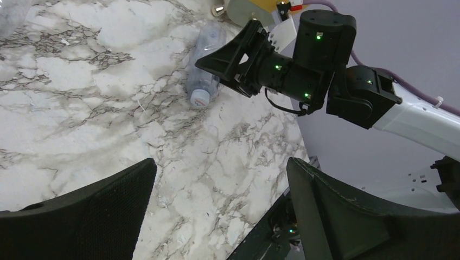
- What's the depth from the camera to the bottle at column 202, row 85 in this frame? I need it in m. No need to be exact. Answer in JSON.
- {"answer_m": 0.42}
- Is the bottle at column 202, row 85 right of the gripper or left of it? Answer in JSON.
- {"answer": "left"}
